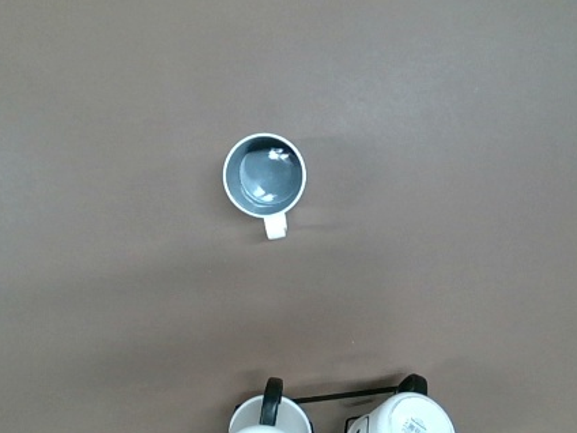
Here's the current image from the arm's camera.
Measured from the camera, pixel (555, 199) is 60.1 cm away.
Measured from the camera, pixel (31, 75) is 62.2 cm away.
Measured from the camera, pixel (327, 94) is 60.6 cm away.
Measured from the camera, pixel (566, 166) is 59.7 cm away.
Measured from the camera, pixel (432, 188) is 60.9 cm away.
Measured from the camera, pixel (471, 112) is 59.7 cm away.
